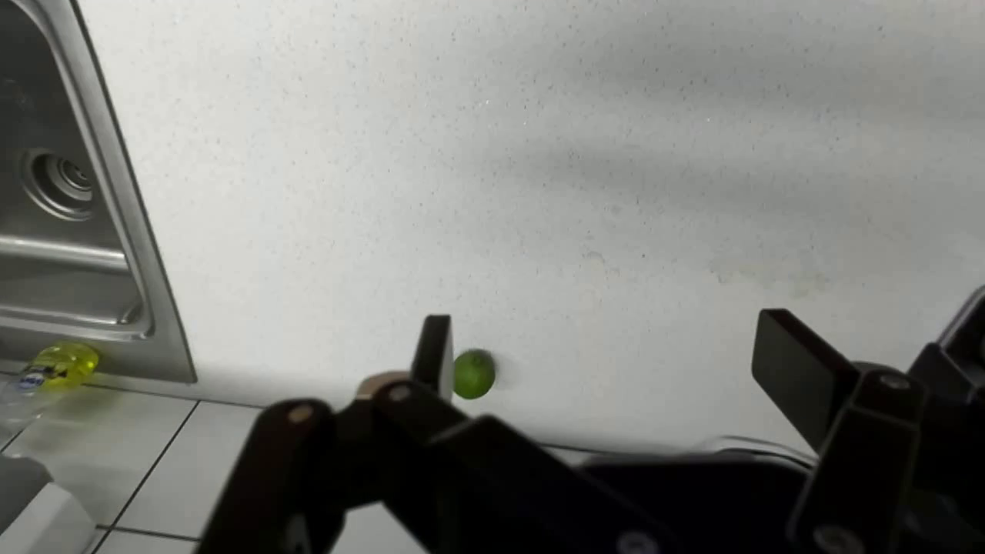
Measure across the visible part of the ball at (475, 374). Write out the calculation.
True size ≈ 6.5 cm
Opposite edges: (475, 348), (475, 398)
Size in the image = 398 - 348 = 50 px
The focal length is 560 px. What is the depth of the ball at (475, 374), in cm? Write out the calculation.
Distance = focal length × true size / size in the image = 560 × 6.5 / 50 = 72.8 cm
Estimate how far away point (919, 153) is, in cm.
53.5
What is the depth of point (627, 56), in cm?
50.9
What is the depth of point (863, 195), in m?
0.564
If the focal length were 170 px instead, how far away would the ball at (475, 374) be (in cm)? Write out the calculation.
Distance = focal length × true size / size in the image = 170 × 6.5 / 50 = 22.1 cm
